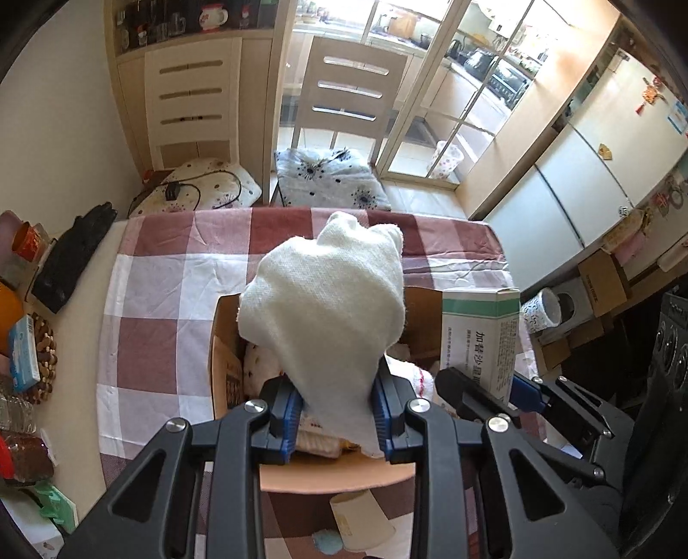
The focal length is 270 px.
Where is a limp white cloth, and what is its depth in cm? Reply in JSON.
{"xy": [327, 310], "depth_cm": 9.1}
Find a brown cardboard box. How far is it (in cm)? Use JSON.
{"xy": [224, 344], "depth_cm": 20.1}
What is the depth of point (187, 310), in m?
0.334
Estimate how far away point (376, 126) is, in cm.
89.4
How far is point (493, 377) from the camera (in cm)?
14.4
